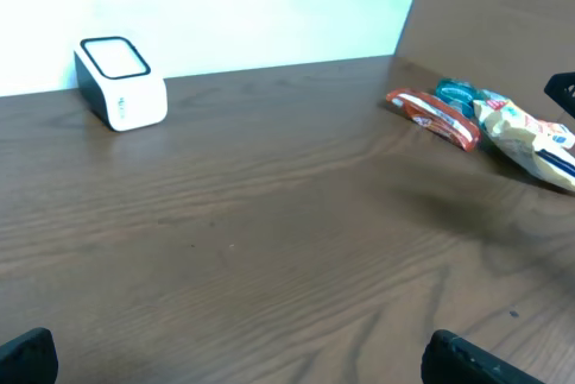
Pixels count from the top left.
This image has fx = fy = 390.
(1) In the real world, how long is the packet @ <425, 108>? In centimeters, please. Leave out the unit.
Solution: 15.6
